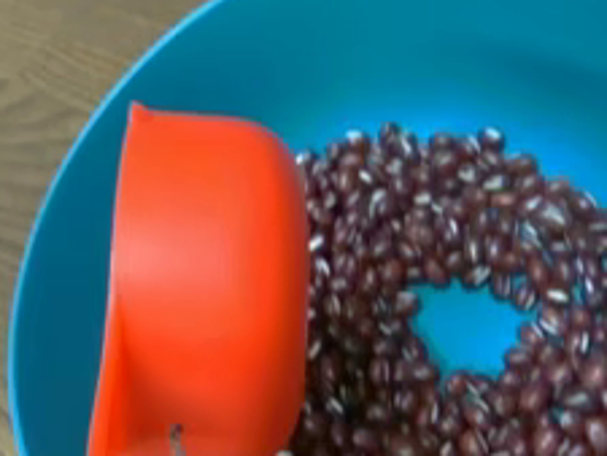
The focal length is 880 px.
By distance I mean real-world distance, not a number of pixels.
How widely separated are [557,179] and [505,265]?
26mm

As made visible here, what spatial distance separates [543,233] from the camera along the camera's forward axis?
232 millimetres

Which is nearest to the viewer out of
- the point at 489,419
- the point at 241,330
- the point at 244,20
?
the point at 241,330

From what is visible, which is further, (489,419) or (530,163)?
(530,163)

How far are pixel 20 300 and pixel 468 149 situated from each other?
0.418ft

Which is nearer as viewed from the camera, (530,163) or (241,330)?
(241,330)

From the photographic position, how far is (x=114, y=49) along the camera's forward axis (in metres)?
0.412

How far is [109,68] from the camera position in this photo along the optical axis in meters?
0.408

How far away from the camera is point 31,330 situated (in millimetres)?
219

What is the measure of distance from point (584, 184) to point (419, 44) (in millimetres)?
54

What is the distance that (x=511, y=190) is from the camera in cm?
24.1

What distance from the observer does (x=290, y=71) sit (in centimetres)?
25.0

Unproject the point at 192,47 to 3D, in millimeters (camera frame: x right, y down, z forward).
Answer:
(-31, -49, 238)

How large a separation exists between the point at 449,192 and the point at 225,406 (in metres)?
0.134

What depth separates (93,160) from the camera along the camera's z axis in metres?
0.237

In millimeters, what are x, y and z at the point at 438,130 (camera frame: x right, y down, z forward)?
(36, -27, 258)

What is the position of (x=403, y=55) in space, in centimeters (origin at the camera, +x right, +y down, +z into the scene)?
(2.6, -4.7, 24.6)

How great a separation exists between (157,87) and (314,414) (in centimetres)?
9.7

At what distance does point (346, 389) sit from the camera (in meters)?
0.226

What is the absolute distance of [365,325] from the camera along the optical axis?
237mm

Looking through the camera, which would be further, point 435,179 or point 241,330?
point 435,179

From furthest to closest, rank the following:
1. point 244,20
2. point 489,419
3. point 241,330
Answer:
point 244,20 → point 489,419 → point 241,330

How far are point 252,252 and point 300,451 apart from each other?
10.2cm
